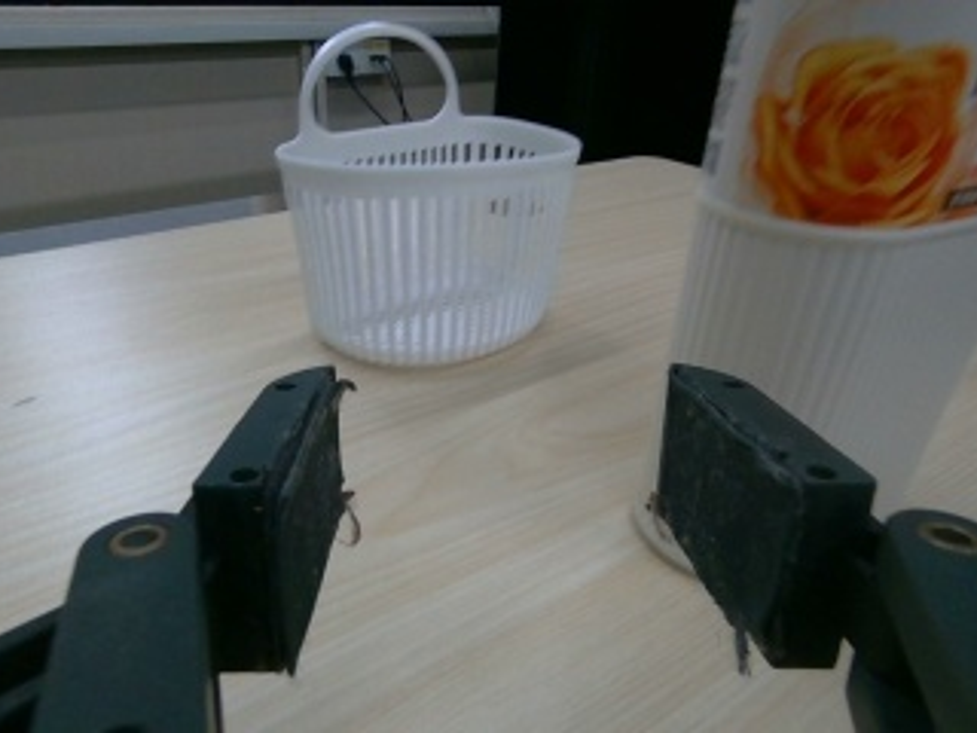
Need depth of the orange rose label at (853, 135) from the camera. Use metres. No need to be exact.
0.14 m.
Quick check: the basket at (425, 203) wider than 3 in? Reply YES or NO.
YES.
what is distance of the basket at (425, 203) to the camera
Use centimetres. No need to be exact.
27 cm.
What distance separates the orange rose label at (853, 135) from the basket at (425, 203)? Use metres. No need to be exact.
0.17 m.
